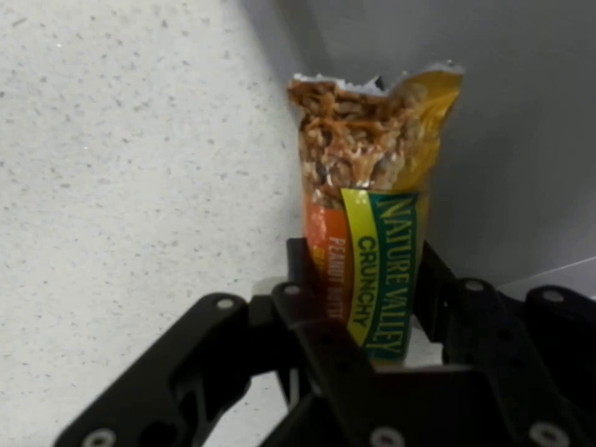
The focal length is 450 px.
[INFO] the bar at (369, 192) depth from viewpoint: 5.2 in.
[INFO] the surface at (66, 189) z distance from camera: 7.7 in.
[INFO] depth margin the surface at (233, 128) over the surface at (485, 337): 3.3 in.
